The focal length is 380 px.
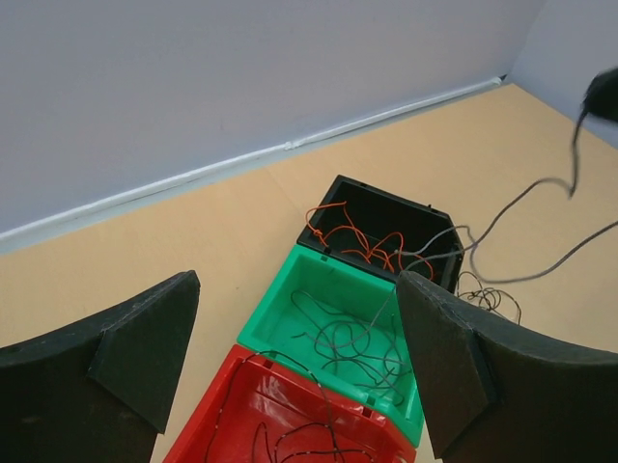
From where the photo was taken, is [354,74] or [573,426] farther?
[354,74]

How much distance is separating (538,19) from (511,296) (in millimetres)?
613

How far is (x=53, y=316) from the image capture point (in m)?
0.399

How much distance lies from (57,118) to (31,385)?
43.3cm

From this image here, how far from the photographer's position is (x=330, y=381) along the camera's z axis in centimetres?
30.6

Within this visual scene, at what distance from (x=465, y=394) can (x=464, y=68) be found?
0.790 meters

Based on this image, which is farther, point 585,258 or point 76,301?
point 585,258

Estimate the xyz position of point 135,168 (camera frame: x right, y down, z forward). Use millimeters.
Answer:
(-232, -90, 495)

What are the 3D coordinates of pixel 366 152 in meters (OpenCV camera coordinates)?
(0.088, -0.136, 0.610)

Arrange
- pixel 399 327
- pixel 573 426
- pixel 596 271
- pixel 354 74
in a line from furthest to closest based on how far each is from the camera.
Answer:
pixel 354 74
pixel 596 271
pixel 399 327
pixel 573 426

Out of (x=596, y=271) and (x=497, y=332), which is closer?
(x=497, y=332)

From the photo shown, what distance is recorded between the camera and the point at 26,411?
61 mm

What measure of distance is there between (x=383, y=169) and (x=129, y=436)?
0.543 m

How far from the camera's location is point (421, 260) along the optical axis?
0.463 metres

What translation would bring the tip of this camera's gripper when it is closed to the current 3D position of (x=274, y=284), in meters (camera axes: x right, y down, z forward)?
(-0.029, 0.029, 0.210)

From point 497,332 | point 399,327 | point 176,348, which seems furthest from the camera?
point 399,327

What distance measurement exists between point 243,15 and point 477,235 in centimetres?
40.9

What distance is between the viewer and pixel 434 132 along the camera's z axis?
0.663 m

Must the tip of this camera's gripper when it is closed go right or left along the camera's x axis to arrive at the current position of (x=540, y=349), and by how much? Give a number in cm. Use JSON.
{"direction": "right", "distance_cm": 4.9}

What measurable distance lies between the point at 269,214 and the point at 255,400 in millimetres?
241

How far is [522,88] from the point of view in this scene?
820 mm

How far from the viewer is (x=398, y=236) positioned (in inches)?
18.85

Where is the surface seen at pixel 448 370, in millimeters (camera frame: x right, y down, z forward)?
(36, 35, 98)

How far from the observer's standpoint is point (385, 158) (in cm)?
60.6

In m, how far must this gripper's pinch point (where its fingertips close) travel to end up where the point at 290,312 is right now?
0.276

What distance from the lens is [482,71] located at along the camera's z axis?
775 millimetres

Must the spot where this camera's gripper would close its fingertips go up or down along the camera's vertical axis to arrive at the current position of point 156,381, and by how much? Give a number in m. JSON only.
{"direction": "down", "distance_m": 0.027}
